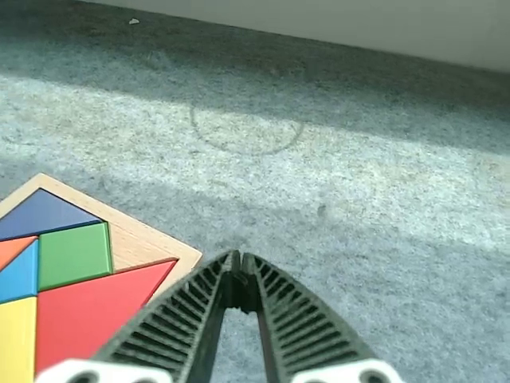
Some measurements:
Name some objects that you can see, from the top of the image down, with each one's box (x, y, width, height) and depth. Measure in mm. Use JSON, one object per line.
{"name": "wooden tangram puzzle", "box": [0, 174, 201, 209], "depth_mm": 186}
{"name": "blue triangle block", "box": [0, 189, 101, 51], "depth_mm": 208}
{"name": "green square block", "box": [38, 223, 74, 68], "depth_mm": 190}
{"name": "orange triangle block", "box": [0, 236, 37, 34], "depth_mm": 190}
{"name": "blue triangle block", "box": [0, 240, 38, 64], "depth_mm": 179}
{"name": "red triangle block", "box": [36, 261, 139, 112], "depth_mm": 170}
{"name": "yellow block", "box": [0, 297, 37, 86], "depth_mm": 168}

